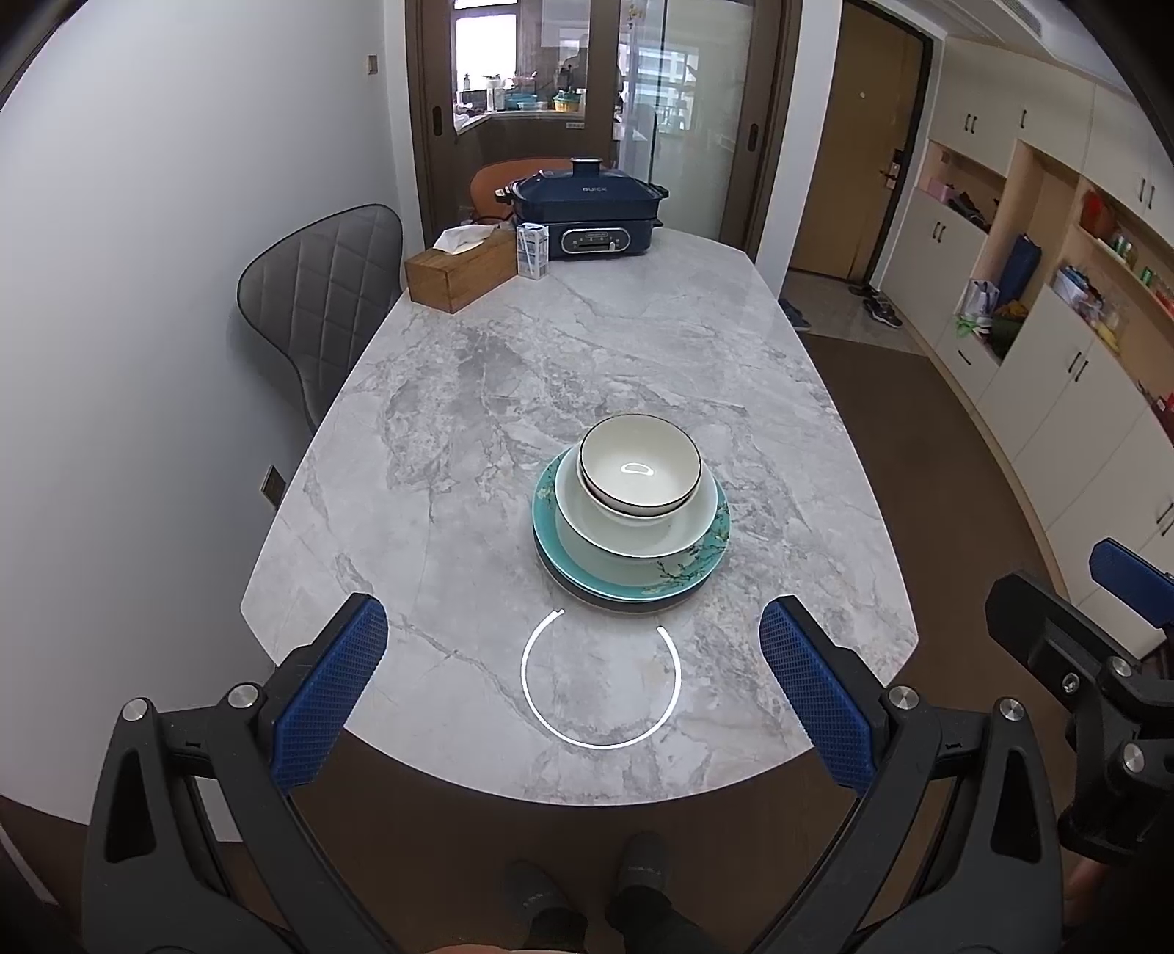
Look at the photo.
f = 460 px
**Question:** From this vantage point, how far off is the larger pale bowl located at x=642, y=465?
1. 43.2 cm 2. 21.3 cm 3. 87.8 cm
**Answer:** 1

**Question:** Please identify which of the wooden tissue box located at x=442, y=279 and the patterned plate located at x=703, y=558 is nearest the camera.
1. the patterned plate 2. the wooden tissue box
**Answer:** 1

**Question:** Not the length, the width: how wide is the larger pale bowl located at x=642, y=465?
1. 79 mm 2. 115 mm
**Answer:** 2

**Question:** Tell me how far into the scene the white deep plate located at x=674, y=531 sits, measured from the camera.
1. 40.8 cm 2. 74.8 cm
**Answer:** 1

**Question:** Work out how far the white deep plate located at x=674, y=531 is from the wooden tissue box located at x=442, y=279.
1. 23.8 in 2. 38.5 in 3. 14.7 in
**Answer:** 1

